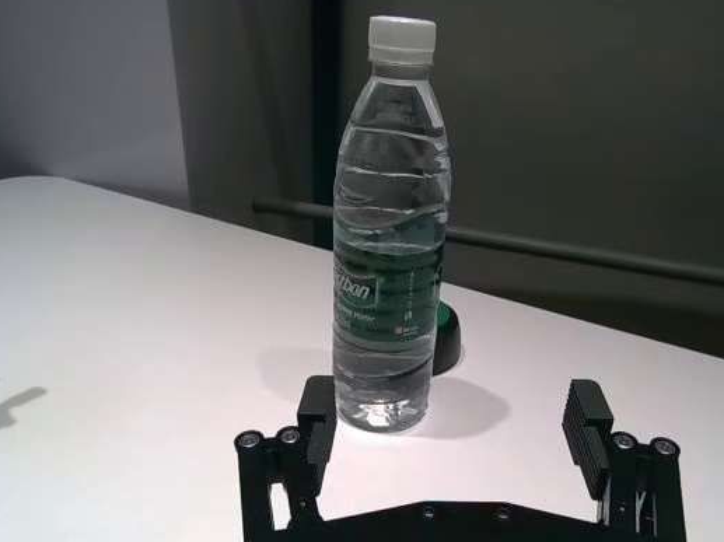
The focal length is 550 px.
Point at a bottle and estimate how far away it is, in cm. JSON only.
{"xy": [391, 182], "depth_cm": 27.1}
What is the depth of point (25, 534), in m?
0.257
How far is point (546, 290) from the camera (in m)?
0.977
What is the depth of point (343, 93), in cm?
92.5
